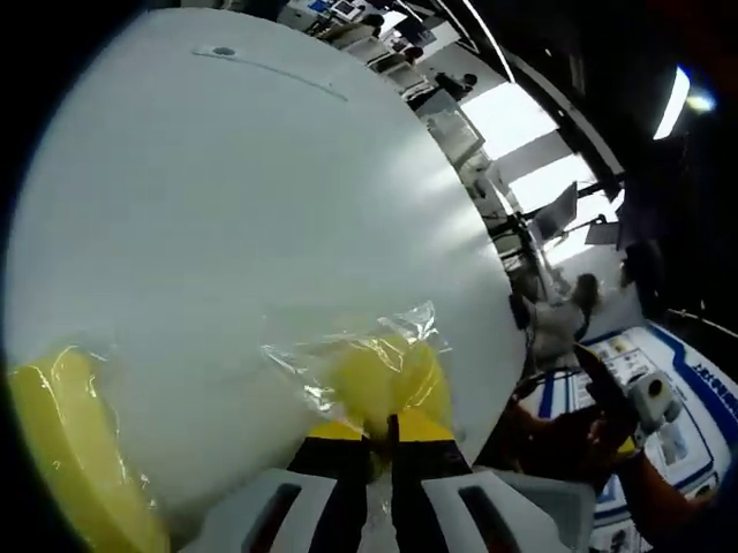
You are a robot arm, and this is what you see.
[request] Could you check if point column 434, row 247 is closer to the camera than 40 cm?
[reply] yes
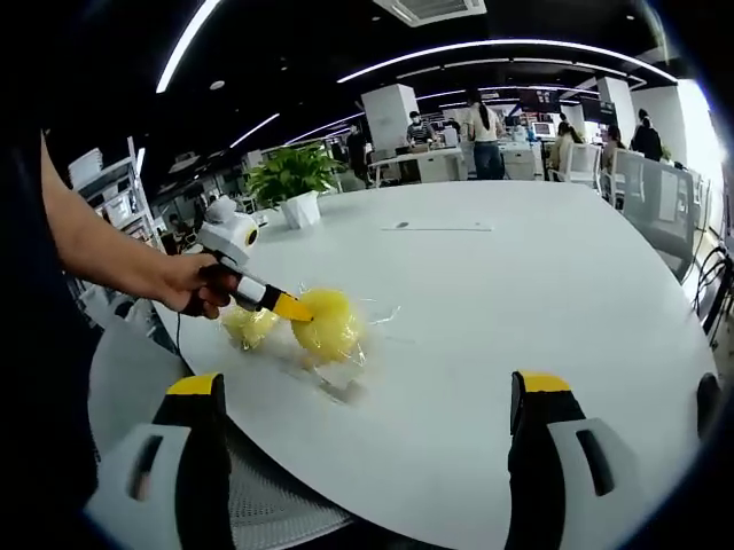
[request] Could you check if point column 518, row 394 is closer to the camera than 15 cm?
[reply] yes
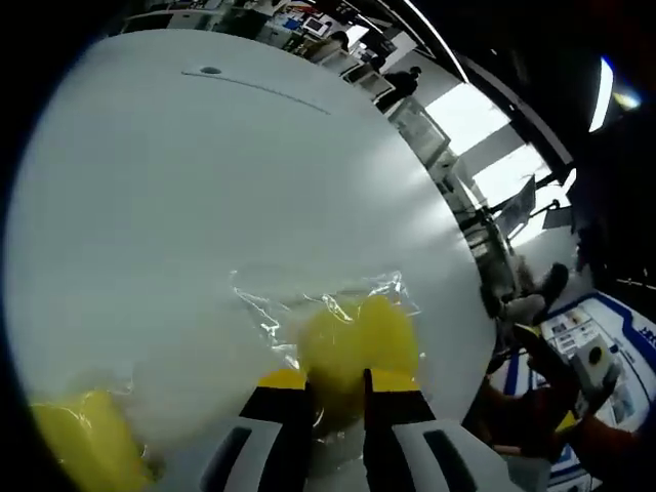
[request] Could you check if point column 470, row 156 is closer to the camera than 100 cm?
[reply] no
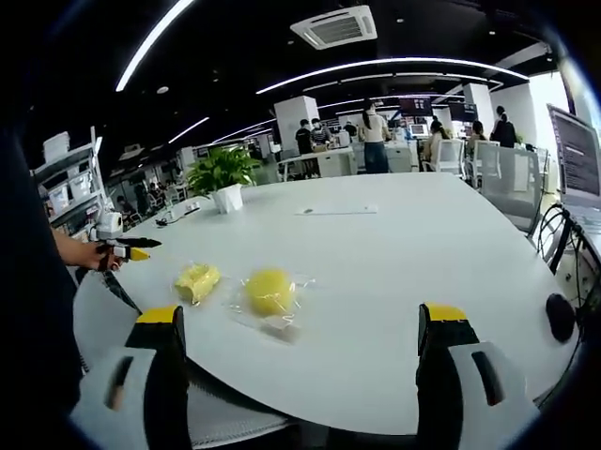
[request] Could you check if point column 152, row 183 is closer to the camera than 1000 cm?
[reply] yes
